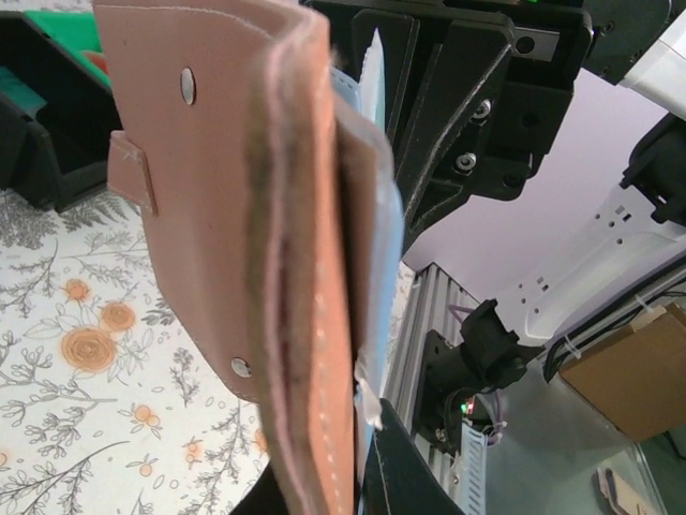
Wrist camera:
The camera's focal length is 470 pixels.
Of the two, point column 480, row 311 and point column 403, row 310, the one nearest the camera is point column 480, row 311.
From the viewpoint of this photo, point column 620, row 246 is 46.0 cm away.
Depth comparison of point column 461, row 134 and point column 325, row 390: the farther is point column 461, row 134.
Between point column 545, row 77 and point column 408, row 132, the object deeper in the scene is point column 545, row 77.
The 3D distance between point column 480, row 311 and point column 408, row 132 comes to 47.4 cm.
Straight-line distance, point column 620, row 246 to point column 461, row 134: 38.2 cm.
